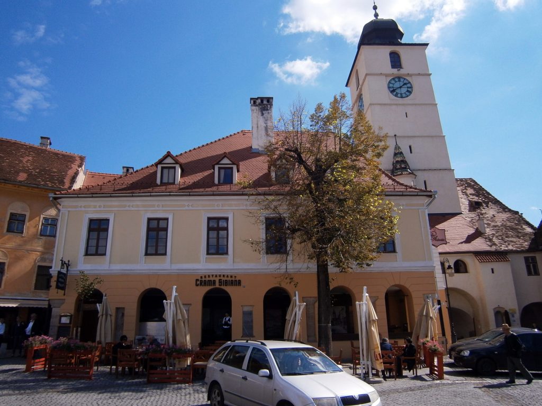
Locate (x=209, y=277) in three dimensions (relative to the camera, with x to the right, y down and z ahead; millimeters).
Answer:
(-2988, 3630, 18641)

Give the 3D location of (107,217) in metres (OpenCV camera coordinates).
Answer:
(-8.29, 0.74, 19.52)

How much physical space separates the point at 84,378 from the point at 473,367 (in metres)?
13.3

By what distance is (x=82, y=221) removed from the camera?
1944cm

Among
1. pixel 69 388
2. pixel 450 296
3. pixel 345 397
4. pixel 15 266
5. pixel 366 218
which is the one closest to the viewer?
pixel 345 397

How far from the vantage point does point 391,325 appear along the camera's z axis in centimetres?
2177

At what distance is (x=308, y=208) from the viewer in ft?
49.5

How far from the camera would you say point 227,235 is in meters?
19.4

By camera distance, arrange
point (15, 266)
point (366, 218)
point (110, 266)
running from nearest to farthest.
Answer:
point (366, 218) → point (110, 266) → point (15, 266)

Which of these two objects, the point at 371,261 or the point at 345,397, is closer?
the point at 345,397

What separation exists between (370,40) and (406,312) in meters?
33.1

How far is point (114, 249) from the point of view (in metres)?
19.0

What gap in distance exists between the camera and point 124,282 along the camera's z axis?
18516 mm

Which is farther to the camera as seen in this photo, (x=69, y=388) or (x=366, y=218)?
(x=366, y=218)

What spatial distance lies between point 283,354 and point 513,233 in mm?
29766

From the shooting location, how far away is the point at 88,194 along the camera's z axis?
770 inches

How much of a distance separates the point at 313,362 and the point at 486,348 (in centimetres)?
933

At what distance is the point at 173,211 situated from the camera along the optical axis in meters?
19.6

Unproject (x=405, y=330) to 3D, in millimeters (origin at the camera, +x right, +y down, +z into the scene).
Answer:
(7304, 6958, 20938)

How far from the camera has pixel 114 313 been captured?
18.2 metres

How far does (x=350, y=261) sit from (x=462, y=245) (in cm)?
1681

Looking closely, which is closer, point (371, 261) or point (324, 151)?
point (324, 151)

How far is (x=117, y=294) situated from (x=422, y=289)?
14.9 metres
